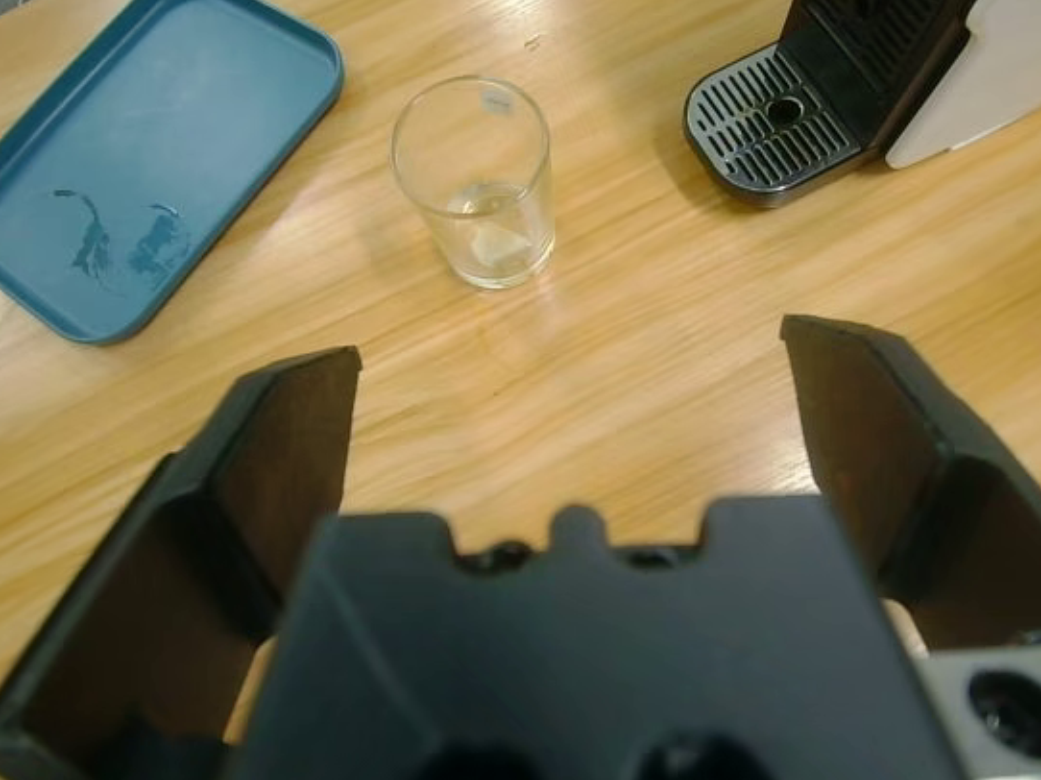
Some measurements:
**Quick one: is the drip tray @ 761,127 under 100 millimetres wide? Write 1 for yes and 0 for no.**
1

**Estimate, in the real 3D scene, the distance from the drip tray @ 761,127 to the blue tray @ 114,185. Give it in millimeters.**
393 millimetres

**distance from camera to the blue tray @ 114,185? Give it in millimeters.**
353 millimetres

